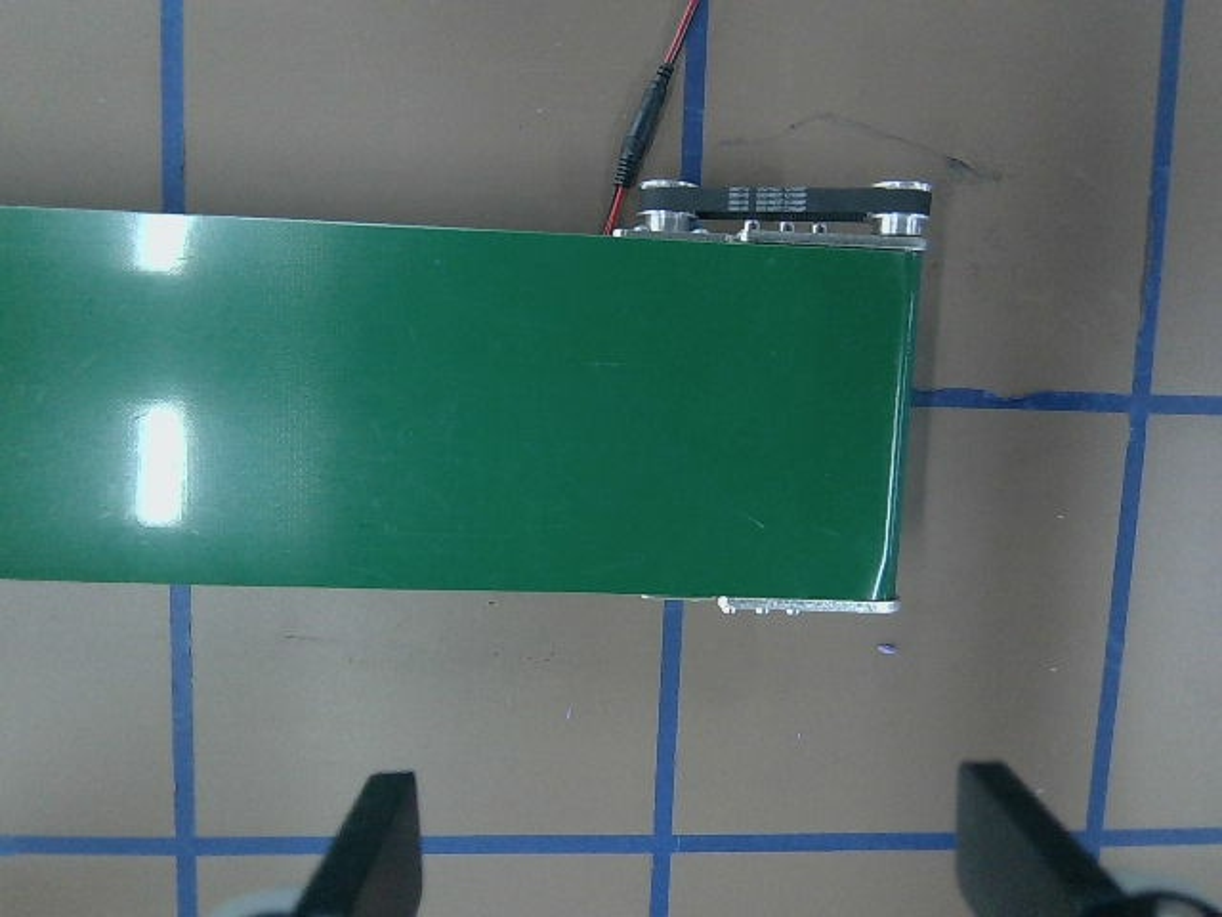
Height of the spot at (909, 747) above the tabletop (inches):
0
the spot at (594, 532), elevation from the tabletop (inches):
3
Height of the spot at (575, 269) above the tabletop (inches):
3
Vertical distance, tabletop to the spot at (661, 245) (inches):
3
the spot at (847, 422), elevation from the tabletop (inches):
3
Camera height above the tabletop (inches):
17
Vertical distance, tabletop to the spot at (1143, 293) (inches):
0
